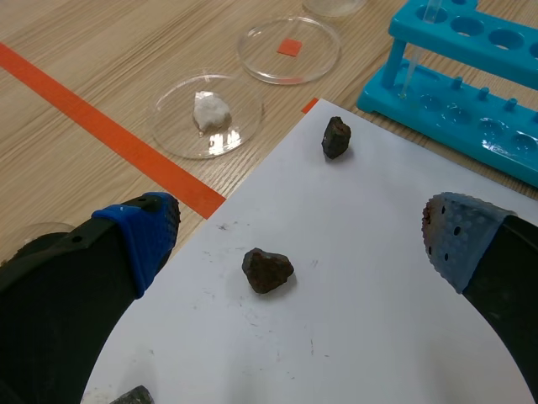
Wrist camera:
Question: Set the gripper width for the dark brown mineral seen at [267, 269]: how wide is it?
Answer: 24 millimetres

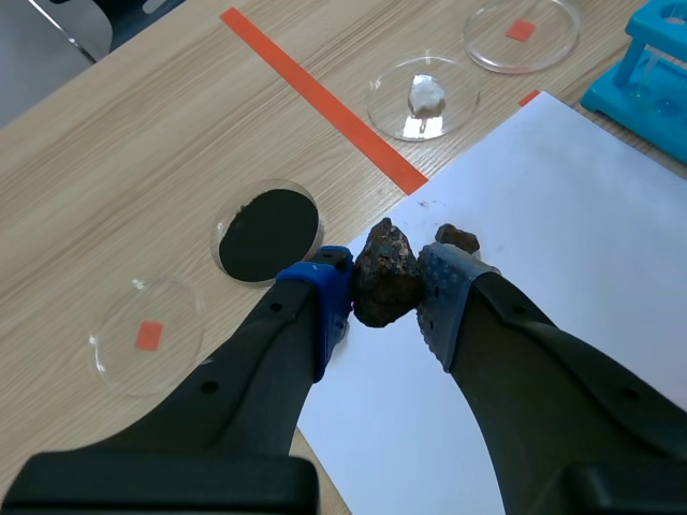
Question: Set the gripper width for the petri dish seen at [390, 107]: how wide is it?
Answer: 92 millimetres

